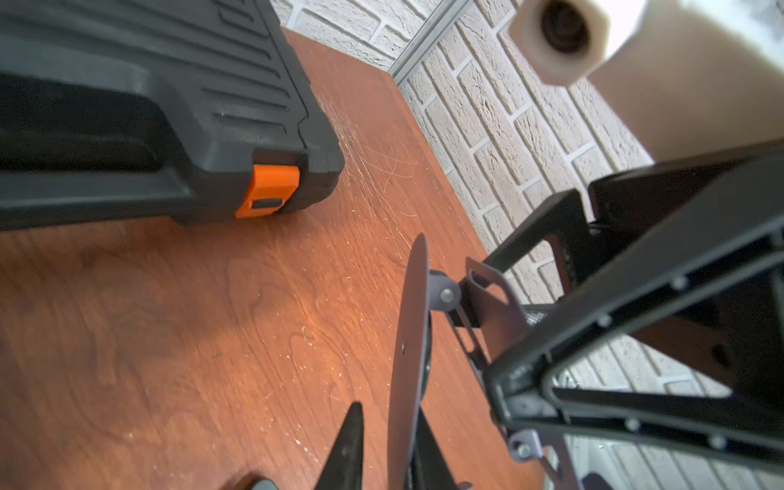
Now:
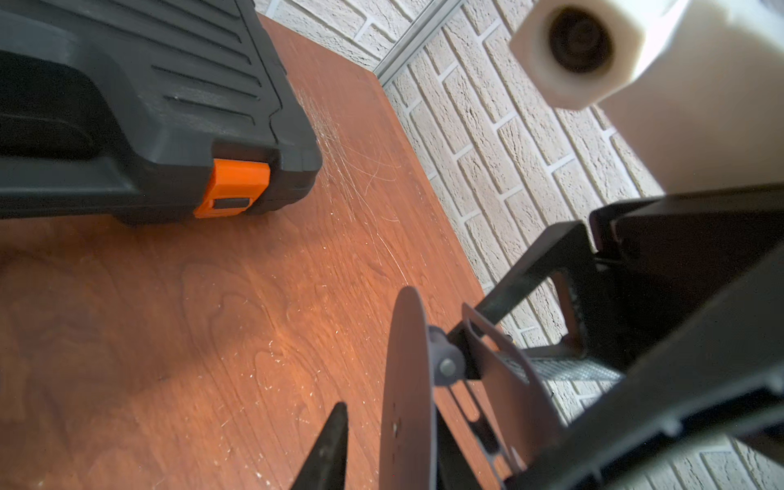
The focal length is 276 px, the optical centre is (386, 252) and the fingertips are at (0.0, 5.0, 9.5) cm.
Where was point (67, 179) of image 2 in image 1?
[142, 188]
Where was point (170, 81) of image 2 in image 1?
[216, 100]
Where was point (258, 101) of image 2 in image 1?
[288, 111]
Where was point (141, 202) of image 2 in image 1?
[195, 205]
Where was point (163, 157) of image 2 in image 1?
[214, 166]
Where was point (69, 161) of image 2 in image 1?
[140, 173]
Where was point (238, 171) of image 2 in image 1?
[273, 175]
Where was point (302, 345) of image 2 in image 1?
[331, 331]
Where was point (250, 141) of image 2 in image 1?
[283, 148]
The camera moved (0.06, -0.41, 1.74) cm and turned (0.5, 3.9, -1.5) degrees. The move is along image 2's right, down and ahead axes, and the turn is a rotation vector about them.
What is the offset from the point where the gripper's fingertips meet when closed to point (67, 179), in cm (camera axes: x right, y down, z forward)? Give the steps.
Same point in image 1: (142, 188)
Lens distortion: small
Without the rotation = (142, 188) rotated by (-0.5, -3.9, 1.5) degrees = (109, 179)
Disparity in x = 109 - 67 = 42 px
Pixels from centre = 109 - 386 = -277 px
Depth = (focal length * move right - pixels from centre * move ahead) / disparity = (276 * 0.06 - (-277) * 1.74) / 42 = (16.56 - (-481.98)) / 42 = 498.54 / 42 = 11.9 cm
Right of the camera ~ -13.8 cm
Down from the camera ~ -3.0 cm
Offset = (right, down, depth) - fingertips = (-13.8, -3.0, 11.9) - (0.0, 5.0, 9.5) = (-13.8, -8.0, 2.4) cm
Between the fingers? no
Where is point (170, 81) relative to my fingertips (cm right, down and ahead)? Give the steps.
Same point in image 1: (216, 100)
Lens distortion: small
Without the rotation = (216, 100) rotated by (-0.5, -3.9, 1.5) degrees = (194, 91)
Disparity in x = 194 - 170 = 24 px
Pixels from centre = 194 - 386 = -192 px
Depth = (focal length * move right - pixels from centre * move ahead) / disparity = (276 * 0.06 - (-192) * 1.74) / 24 = (16.56 - (-334.08)) / 24 = 350.64 / 24 = 14.6 cm
Right of the camera ~ -11.5 cm
Down from the camera ~ -8.5 cm
Offset = (right, down, depth) - fingertips = (-11.5, -8.5, 14.6) - (0.0, 5.0, 9.5) = (-11.5, -13.5, 5.1) cm
Between the fingers? no
